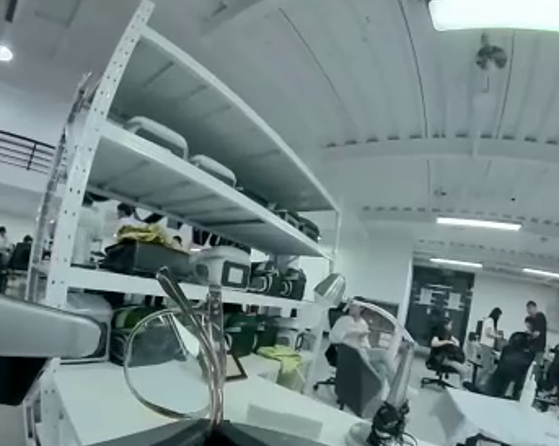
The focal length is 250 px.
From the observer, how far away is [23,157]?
3.89m

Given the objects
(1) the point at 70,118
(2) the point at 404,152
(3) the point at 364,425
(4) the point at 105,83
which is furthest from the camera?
(2) the point at 404,152

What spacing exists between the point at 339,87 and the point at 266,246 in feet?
5.18

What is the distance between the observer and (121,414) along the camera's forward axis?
30.4cm

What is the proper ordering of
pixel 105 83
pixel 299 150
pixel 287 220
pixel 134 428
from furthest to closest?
pixel 299 150, pixel 287 220, pixel 105 83, pixel 134 428

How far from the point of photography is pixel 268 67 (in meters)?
2.11

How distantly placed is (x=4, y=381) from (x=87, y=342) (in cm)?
7.2

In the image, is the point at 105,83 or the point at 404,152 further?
the point at 404,152

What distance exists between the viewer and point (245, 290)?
4.538ft

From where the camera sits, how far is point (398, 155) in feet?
8.90

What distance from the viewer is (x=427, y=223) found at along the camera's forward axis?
4299mm

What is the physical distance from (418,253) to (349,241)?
1.53 meters

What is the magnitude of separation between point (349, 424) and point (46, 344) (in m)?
0.67

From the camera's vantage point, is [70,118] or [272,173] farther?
[272,173]

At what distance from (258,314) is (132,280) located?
42.04 inches

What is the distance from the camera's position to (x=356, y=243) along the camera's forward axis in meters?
5.37

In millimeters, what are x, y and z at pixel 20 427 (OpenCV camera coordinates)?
(-1198, 897, 467)

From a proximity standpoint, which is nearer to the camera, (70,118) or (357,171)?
(70,118)

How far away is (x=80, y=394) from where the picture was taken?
1.023ft

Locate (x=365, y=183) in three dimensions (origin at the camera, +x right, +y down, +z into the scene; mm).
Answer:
(1298, -622, 3873)

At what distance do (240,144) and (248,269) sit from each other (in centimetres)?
71.9

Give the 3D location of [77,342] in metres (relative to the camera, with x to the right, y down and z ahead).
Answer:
(-0.118, 0.066, 0.101)

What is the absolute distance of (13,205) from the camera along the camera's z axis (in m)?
3.63
